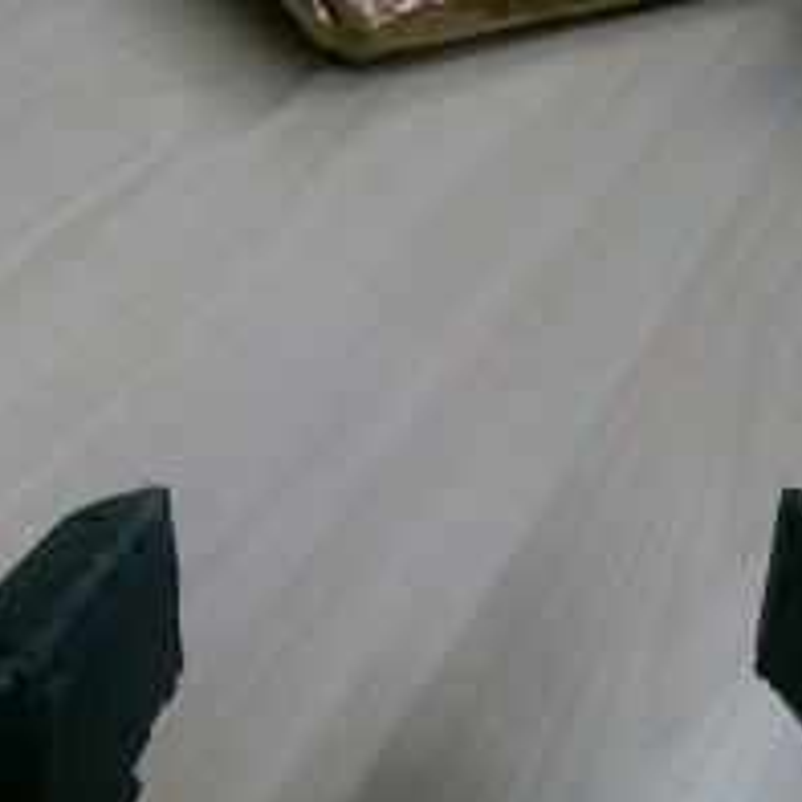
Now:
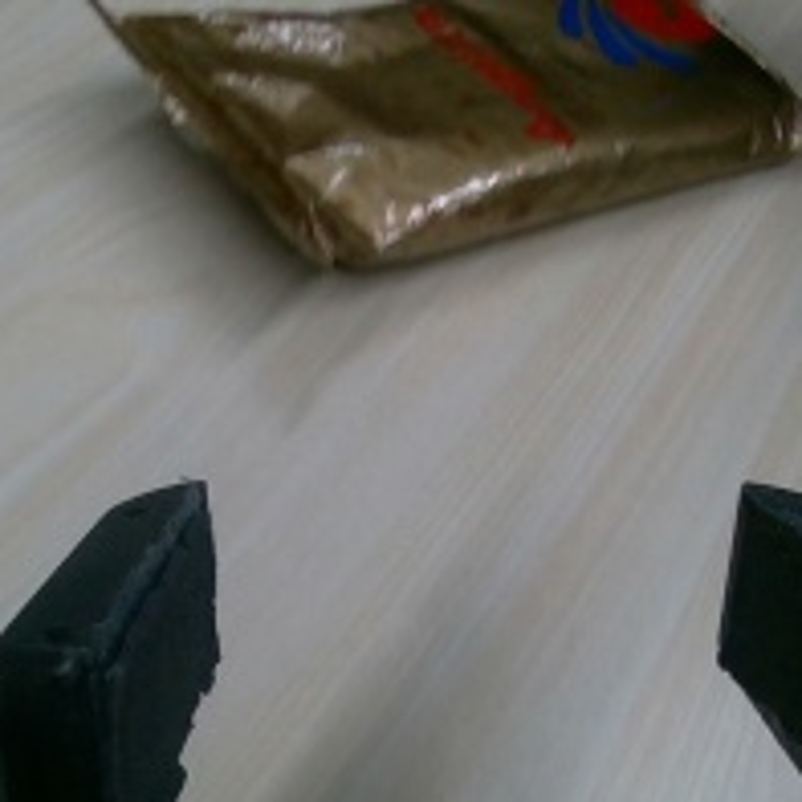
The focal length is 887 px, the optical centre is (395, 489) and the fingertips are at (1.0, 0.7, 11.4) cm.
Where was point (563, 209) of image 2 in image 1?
[544, 12]
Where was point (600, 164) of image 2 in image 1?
out of view
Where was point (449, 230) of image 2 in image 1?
[438, 19]
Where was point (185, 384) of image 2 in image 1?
[200, 153]
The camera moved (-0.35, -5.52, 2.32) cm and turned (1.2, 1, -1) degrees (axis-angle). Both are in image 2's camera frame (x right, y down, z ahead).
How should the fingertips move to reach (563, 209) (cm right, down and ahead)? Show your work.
Match in image 1: (544, 12)
Lens distortion: small
Corrected for the turn = (544, 12) rotated by (-1.2, -1, 1) degrees = (535, 39)
Parallax in y = 39 - 209 = -170 px
Pixels from centre = 39 - 489 = -450 px
Depth = (focal length * move down - pixels from centre * move ahead) / parallax = (887 * (-5.52) - (-450) * 2.32) / (-170) = (-4896.24 - (-1044)) / (-170) = -3852.24 / (-170) = 22.7 cm
Right of the camera = (x - centre x) * depth / focal length = (563 - 395) * 22.7 / 887 = 4.3 cm
Down from the camera = (y - centre y) * depth / focal length = (209 - 489) * 22.7 / 887 = -7.2 cm
From the fingertips = (right, down, depth) - fingertips = (4.3, -7.2, 22.7) - (1.0, 0.7, 11.4) = (3.3, -7.9, 11.3) cm
Between the fingers? no
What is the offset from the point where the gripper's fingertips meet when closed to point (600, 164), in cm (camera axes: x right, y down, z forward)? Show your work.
Match in image 1: out of view, so can't triangulate
Depth by eye: about 22.5 cm
Right of the camera = (x - centre x) * depth / focal length = (600 - 395) * 22.5 / 887 = 5.2 cm
Down from the camera = (y - centre y) * depth / focal length = (164 - 489) * 22.5 / 887 = -8.2 cm
From the fingertips = (right, down, depth) - fingertips = (5.2, -8.2, 22.5) - (1.0, 0.7, 11.4) = (4.2, -8.9, 11.1) cm
Between the fingers? no
